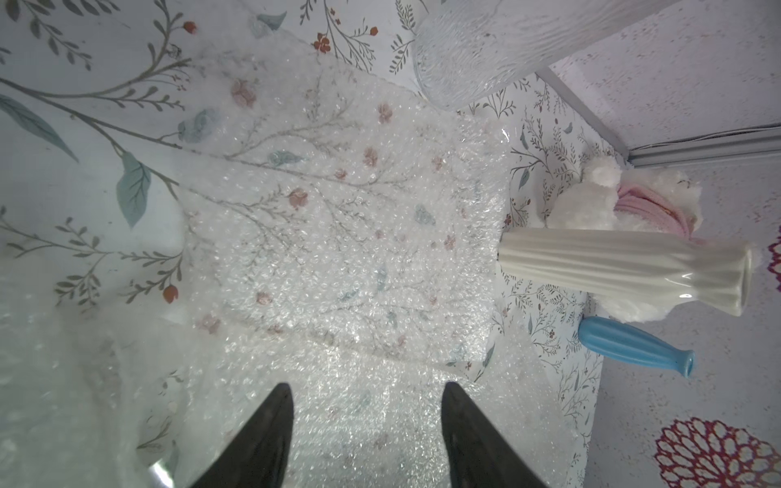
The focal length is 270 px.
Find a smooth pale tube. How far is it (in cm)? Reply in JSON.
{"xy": [657, 268], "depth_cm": 22.1}
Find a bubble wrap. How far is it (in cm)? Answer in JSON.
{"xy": [343, 199], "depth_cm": 22.1}
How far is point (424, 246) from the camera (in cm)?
26.7
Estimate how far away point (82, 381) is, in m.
0.151
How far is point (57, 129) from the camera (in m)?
0.139
